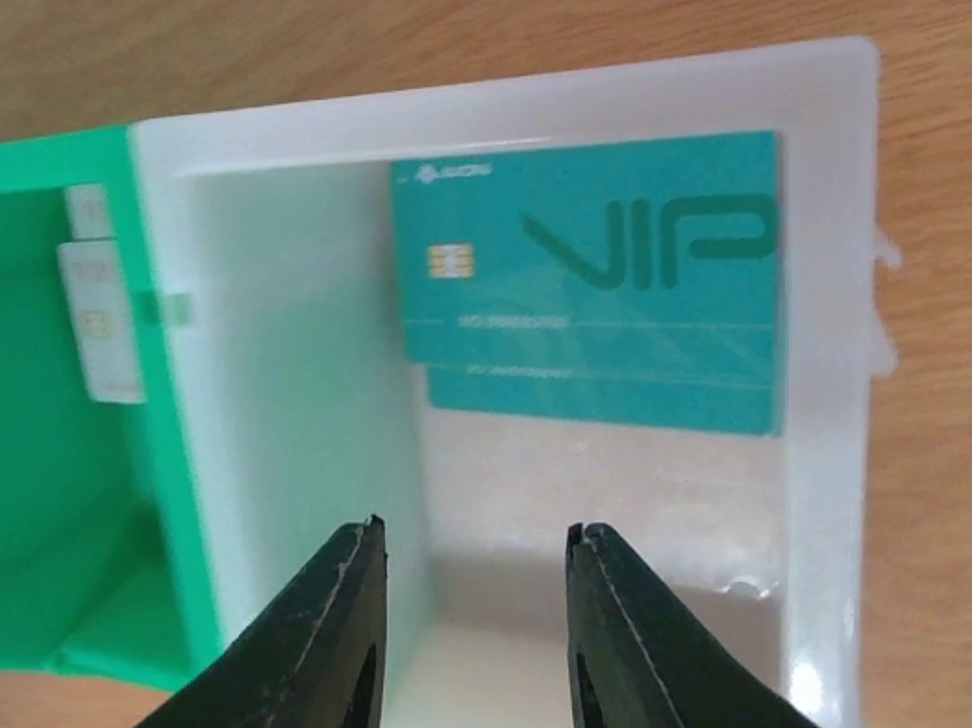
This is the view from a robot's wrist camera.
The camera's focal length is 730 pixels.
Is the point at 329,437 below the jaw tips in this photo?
no
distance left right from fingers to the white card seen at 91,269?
12.3 cm left
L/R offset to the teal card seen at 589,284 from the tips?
2.6 cm right
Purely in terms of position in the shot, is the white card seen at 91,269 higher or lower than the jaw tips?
higher
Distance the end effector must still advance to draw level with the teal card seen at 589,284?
8.5 cm
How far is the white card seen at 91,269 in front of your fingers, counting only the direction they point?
14.0 cm
